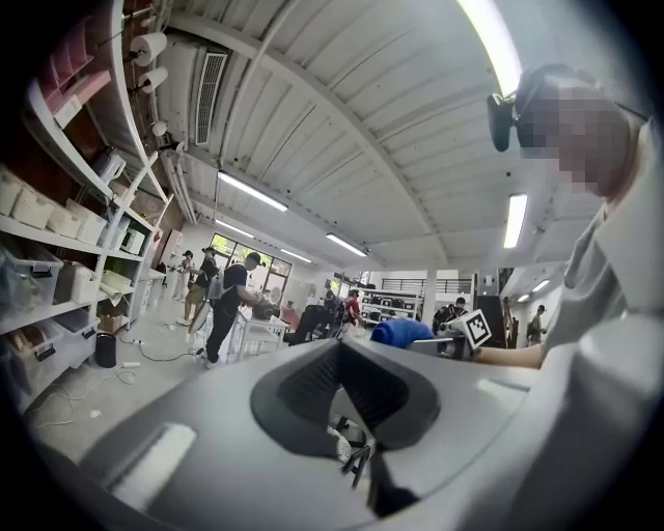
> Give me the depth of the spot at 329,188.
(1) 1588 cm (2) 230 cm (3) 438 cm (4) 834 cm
(2)
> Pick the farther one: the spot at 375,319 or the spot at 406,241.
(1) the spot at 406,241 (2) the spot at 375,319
(2)
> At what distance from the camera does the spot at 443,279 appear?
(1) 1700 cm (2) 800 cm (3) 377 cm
(3)
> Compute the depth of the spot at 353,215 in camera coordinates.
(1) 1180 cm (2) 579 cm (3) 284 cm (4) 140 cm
(3)
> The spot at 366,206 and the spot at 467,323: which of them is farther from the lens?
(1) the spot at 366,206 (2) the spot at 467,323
(1)
